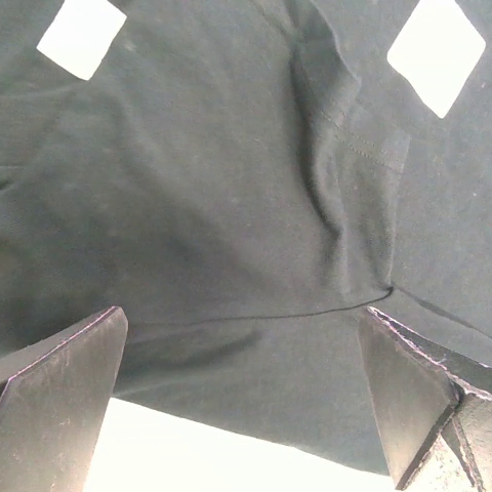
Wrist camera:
Query: In which direction and by how much should the end effector translate sideways to align with the small white square label at pixel column 436, row 51 (centimetres)?
Result: 10.3 cm to the right
Query: Estimate how far the black cloth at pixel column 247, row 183 sits to the left or right of the gripper tips. Answer in centimetres.
Result: 0.2 cm to the right
Query: Along the gripper's forward direction, how far do the fingertips have left to the small white square label at pixel column 436, row 51 (centimetres)?
Result: 14.1 cm
Query: Guess how far the black cloth is from the lens. Answer in centimetres.
Result: 18.9 cm
